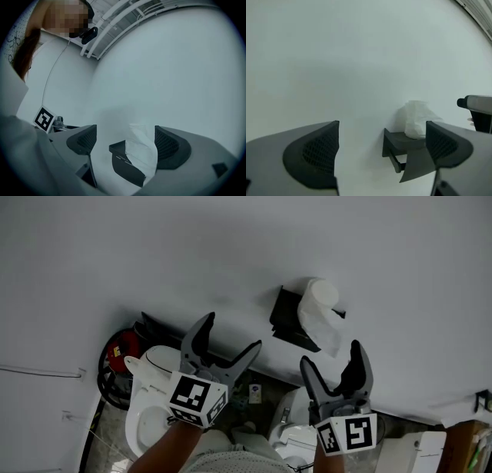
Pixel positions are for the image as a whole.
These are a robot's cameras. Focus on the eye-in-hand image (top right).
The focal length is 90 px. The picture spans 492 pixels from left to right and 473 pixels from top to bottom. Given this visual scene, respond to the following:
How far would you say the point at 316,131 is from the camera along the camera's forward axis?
0.084m

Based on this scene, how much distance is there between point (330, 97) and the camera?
219 millimetres

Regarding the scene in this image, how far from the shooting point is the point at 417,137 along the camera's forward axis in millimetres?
188

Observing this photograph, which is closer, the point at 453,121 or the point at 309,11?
the point at 309,11

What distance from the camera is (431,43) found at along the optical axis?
0.826ft

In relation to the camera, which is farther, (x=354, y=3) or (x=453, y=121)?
(x=453, y=121)

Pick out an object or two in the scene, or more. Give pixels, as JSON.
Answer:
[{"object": "roll", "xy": [415, 117]}]

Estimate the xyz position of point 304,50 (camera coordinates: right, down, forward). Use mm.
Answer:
(-174, -116, 197)

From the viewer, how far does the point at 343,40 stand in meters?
0.213

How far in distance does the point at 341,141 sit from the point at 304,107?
12.1 centimetres

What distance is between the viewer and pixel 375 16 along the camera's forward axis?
0.221 metres

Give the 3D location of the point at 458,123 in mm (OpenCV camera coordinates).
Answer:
(395, 139, 295)

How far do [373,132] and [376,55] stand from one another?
0.207 m

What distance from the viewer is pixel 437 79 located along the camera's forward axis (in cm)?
26.0

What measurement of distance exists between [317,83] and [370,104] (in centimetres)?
14.1

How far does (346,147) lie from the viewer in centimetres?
23.3

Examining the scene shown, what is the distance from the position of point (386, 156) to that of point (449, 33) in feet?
1.953
